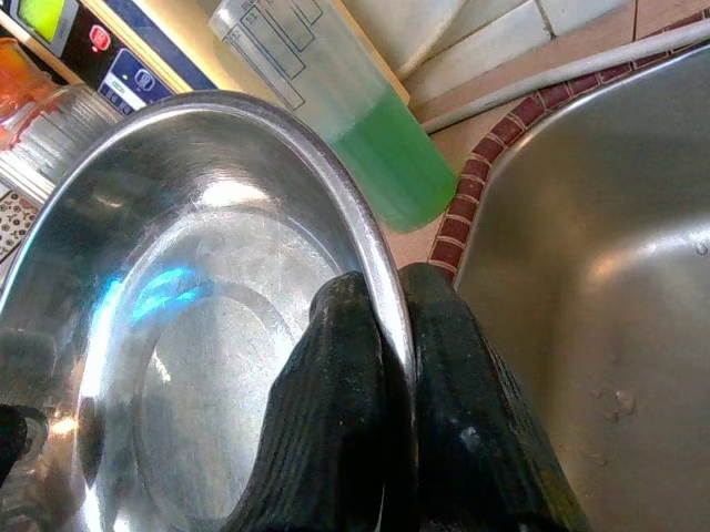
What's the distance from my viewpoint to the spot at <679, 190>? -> roughly 29.8 cm
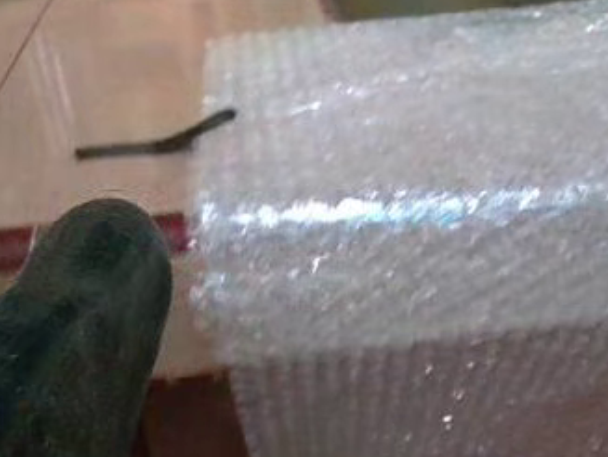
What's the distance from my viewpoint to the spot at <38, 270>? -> roughly 8.4 cm
